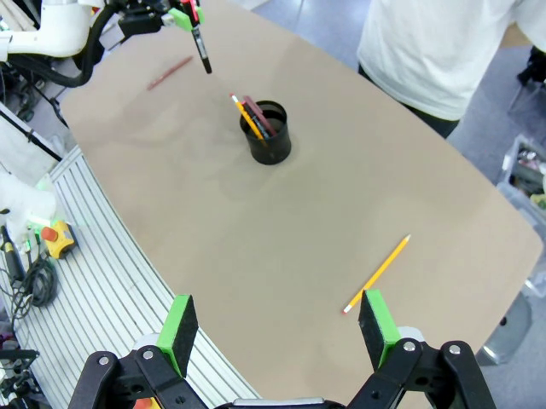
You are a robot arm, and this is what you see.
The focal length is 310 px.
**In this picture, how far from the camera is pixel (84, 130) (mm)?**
695 mm

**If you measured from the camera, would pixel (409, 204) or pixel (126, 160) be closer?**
pixel (409, 204)

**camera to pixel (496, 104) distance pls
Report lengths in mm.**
1619 mm

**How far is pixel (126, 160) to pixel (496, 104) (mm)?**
2168 mm

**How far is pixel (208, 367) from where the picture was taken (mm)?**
617 mm

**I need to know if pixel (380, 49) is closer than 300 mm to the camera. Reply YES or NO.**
NO

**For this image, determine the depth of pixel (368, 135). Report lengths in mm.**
592 mm

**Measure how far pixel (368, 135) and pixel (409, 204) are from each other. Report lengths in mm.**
164 mm

